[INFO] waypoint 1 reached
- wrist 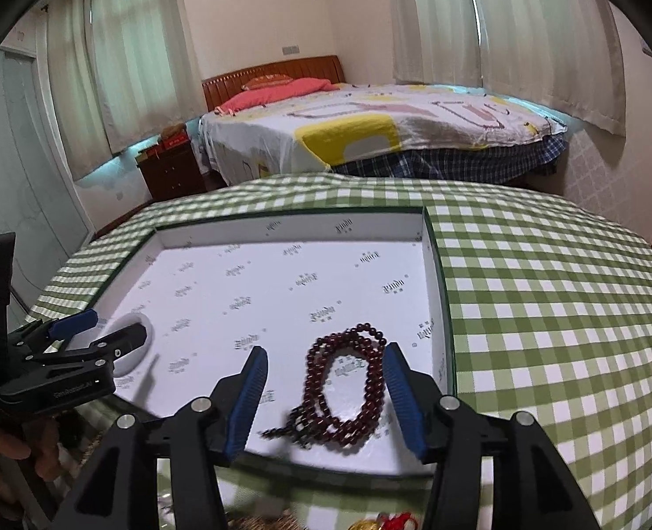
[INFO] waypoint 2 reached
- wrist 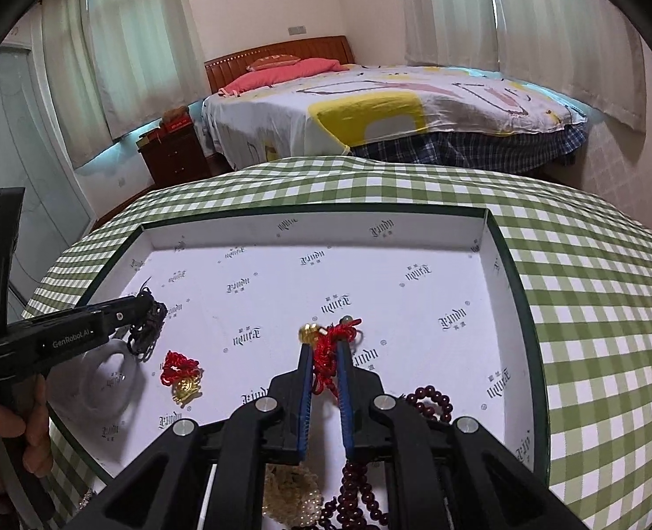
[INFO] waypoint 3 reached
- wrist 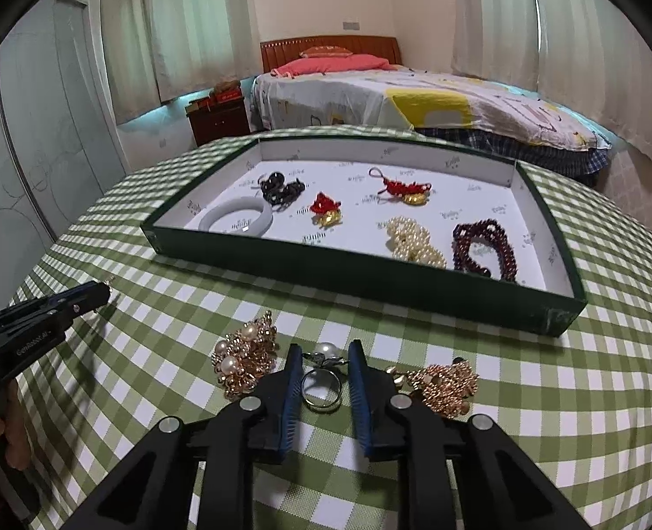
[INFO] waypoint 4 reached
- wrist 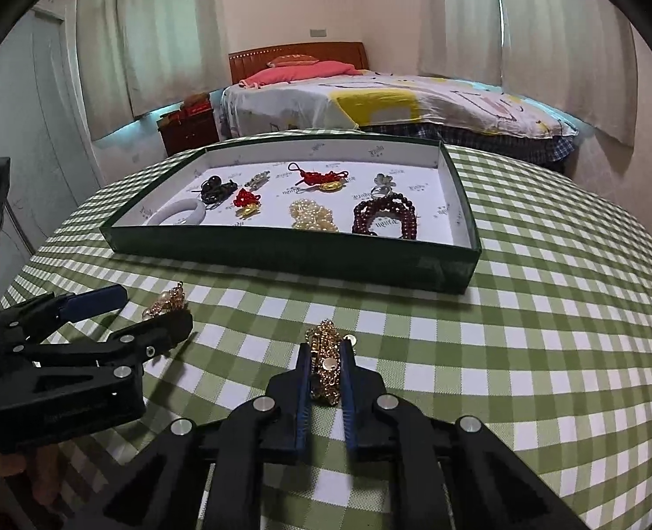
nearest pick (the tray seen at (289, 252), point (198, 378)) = point (198, 378)
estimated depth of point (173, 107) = 178 centimetres
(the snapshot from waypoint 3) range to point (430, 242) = 19 centimetres
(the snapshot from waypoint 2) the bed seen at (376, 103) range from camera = 39 centimetres
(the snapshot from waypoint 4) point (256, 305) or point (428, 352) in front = point (428, 352)
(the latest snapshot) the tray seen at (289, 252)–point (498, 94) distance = 158 centimetres
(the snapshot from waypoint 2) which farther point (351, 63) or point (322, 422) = point (351, 63)
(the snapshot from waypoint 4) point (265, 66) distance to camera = 190 centimetres
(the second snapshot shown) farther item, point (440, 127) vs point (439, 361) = point (440, 127)
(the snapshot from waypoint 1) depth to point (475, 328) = 16 centimetres
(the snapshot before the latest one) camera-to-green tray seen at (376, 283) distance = 14 centimetres
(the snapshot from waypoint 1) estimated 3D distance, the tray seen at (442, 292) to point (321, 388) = 9 centimetres
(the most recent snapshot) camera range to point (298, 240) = 15 centimetres
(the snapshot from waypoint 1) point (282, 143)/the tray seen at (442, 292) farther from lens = point (282, 143)
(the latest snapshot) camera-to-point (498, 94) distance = 101 centimetres
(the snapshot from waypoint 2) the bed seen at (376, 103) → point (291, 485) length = 48 centimetres
